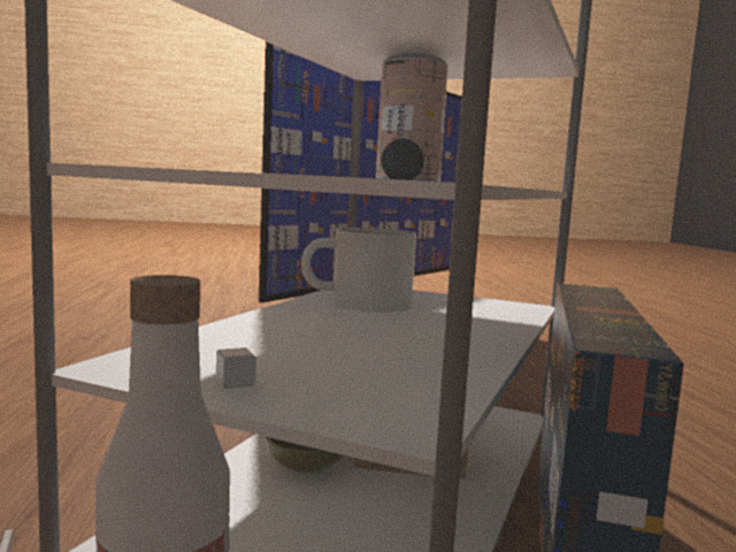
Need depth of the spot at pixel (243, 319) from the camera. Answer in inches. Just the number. 23.3
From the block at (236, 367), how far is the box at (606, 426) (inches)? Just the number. 8.8
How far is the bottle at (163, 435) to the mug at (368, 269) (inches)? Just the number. 15.6
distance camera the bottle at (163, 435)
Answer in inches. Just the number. 10.5
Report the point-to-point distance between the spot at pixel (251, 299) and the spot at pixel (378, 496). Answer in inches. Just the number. 37.0
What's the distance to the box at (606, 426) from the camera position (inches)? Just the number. 13.5
